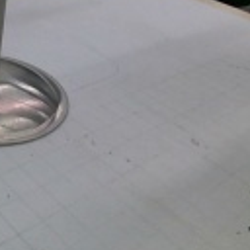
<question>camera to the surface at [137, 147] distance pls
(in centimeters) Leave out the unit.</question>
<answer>36.4</answer>
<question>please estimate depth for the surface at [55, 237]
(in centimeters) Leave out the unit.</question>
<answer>26.3</answer>
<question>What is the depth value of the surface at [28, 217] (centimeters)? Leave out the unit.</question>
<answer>26.9</answer>
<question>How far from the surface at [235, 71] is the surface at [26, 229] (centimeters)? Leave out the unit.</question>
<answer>36.0</answer>
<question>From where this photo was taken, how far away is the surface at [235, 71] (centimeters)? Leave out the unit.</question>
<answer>54.2</answer>
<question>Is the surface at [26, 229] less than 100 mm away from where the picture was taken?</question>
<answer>Nope.</answer>
